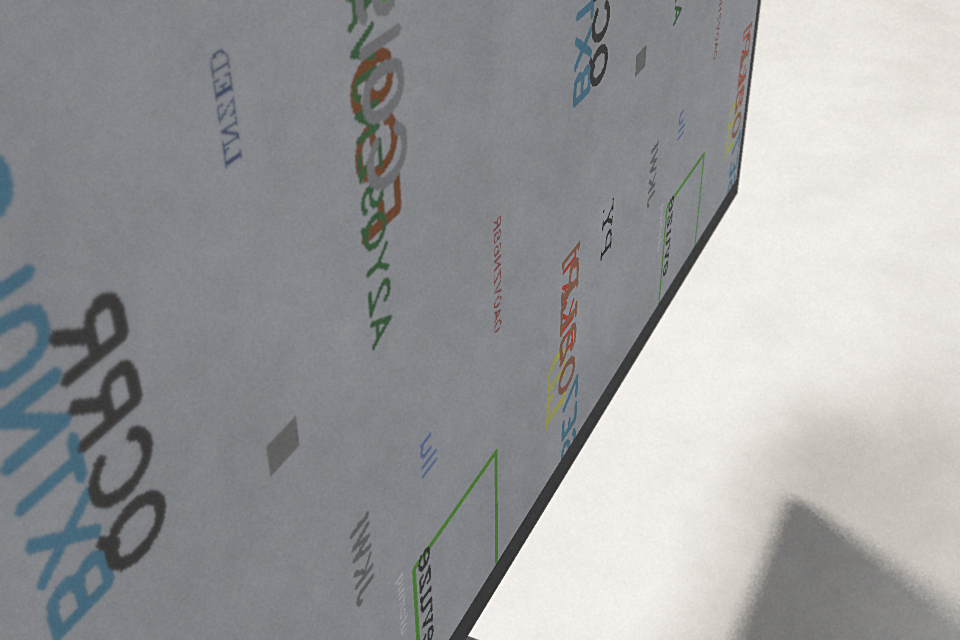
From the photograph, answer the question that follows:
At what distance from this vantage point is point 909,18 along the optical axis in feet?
3.48

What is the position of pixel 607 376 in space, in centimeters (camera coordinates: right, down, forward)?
(4.1, 1.8, 38.2)

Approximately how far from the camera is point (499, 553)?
32.0 centimetres

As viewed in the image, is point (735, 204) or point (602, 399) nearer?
point (602, 399)

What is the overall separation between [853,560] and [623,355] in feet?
0.62

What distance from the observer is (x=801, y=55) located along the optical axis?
0.99m

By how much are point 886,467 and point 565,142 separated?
1.118ft

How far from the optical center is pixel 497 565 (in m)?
0.32

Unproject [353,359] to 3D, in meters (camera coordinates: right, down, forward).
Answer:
(-0.023, 0.007, 0.214)

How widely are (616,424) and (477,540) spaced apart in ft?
0.99

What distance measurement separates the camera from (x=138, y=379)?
158 millimetres

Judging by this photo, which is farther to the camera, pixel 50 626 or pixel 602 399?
pixel 602 399

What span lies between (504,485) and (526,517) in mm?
30

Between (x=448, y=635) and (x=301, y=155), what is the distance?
6.14 inches

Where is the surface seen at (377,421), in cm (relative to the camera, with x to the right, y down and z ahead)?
(-2.0, 1.9, 23.0)

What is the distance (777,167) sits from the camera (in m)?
0.82

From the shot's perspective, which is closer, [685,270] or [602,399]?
[602,399]

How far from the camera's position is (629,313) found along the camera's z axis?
0.39m

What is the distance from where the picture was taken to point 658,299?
16.62 inches

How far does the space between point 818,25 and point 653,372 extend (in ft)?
1.80

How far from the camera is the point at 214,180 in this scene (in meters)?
0.16

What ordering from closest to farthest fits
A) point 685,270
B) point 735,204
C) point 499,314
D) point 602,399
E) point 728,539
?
point 499,314
point 602,399
point 685,270
point 728,539
point 735,204

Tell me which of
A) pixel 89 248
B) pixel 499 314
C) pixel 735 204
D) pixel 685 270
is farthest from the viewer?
pixel 735 204
